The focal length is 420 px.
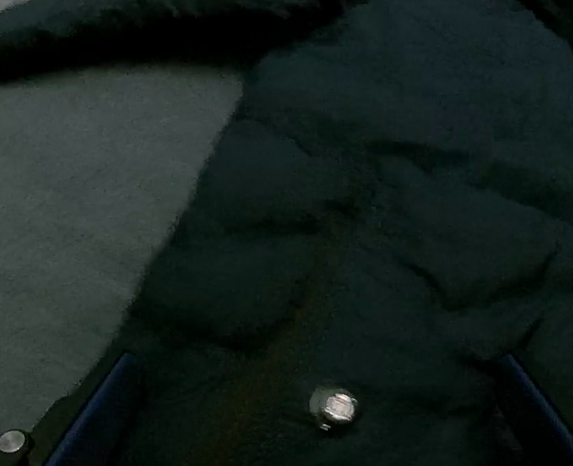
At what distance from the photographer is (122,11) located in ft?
0.73

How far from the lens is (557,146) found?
0.600 feet

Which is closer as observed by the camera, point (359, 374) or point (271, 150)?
point (359, 374)

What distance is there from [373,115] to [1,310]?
0.597 feet

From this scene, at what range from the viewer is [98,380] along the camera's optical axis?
0.09 metres

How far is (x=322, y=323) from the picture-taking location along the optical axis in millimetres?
127

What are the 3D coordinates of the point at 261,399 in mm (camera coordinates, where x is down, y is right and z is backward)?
(48, -8, -113)

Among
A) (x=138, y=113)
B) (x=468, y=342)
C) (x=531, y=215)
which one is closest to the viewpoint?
(x=468, y=342)

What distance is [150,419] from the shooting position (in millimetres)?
110

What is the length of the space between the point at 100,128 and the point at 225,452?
15.8 cm

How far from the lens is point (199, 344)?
12.5 centimetres

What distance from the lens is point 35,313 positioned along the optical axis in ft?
0.42

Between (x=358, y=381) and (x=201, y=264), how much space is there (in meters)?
0.07

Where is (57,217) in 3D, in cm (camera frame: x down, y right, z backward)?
(-0.6, -9.5, -15.4)

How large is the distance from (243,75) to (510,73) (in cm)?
17.0

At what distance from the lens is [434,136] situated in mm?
181

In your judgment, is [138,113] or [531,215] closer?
[531,215]

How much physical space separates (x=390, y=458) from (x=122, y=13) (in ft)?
0.89

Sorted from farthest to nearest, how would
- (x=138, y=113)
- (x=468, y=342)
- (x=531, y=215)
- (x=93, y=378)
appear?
(x=138, y=113) > (x=531, y=215) > (x=468, y=342) > (x=93, y=378)

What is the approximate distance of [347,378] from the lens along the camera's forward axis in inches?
4.54

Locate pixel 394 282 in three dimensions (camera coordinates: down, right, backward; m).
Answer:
(0.017, 0.036, -0.136)

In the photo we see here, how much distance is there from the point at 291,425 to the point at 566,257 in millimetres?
125

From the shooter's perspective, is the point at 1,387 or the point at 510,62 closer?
the point at 1,387
